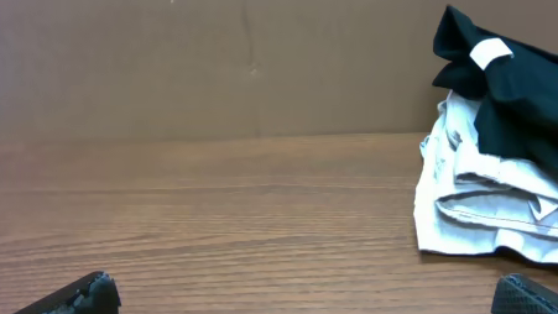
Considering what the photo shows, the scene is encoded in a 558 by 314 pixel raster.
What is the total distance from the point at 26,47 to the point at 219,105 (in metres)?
0.304

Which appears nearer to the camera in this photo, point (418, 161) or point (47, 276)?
point (47, 276)

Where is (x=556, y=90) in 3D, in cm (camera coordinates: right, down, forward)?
(23.5, -5.6, 32.2)

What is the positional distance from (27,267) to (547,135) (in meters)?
0.490

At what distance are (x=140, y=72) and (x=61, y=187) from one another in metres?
0.200

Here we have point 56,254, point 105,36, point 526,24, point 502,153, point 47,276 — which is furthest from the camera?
point 105,36

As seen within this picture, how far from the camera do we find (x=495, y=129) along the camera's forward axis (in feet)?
1.084

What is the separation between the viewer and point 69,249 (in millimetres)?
436

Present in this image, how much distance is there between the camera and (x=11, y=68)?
25.66 inches

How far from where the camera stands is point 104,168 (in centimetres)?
60.6

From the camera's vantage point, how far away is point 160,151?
2.108 ft

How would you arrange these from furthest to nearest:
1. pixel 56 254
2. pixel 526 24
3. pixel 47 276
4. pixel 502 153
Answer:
pixel 526 24 → pixel 56 254 → pixel 47 276 → pixel 502 153

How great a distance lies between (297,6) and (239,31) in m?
0.090

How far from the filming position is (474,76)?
1.279ft

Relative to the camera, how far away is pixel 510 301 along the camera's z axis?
0.280ft

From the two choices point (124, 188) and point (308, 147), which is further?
point (308, 147)

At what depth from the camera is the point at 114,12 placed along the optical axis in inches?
22.88

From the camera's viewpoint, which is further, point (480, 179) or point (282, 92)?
point (282, 92)

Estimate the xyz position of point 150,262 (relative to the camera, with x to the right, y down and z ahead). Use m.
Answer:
(-0.125, 0.103, 0.403)

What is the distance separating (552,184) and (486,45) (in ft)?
0.457

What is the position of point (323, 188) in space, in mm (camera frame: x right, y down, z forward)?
(56, 39, 493)

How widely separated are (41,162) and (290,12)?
17.63 inches

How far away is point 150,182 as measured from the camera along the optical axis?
55.2 centimetres
